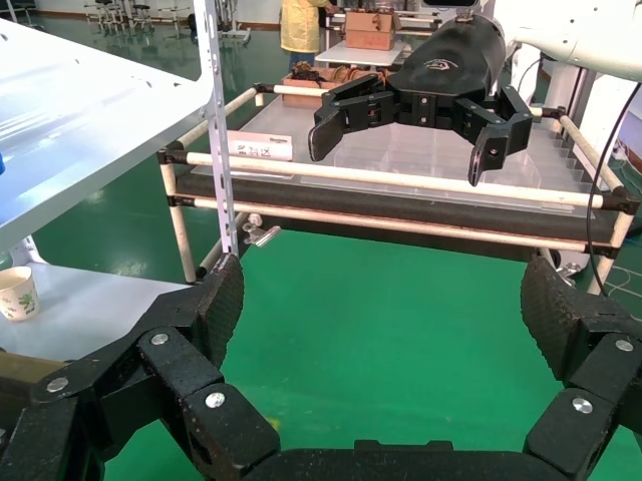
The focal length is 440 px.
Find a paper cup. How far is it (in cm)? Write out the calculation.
Location: (13, 293)
Edge pixels: (3, 270), (20, 321)
Span in the image = √((20 − 3)² + (321 − 270)²) = 54 px
Actual span ≈ 9.8 cm
Depth = focal length × actual span / span in the image = 440 × 9.8 / 54 = 79.9 cm
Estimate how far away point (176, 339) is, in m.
0.105
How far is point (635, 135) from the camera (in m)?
2.969
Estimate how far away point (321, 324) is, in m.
0.659
